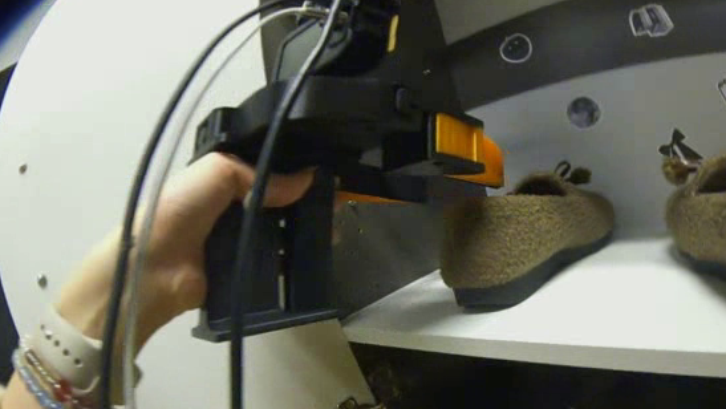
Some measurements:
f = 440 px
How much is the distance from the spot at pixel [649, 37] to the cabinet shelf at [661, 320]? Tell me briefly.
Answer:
Somewhere around 35.8 cm.
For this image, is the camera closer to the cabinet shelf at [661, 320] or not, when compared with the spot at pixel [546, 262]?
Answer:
Yep.
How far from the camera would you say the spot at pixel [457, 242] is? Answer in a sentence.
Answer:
It's about 27.9 cm away.
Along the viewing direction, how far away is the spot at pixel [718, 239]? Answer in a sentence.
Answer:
It's 15.4 cm away.
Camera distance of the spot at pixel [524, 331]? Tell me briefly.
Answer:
Roughly 21.6 cm from the viewpoint.
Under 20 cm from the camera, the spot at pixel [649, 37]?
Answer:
Nope.
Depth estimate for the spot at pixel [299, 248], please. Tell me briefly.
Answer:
Roughly 20.0 cm from the viewpoint.
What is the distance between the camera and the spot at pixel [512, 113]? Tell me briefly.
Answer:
About 49.5 cm from the camera.
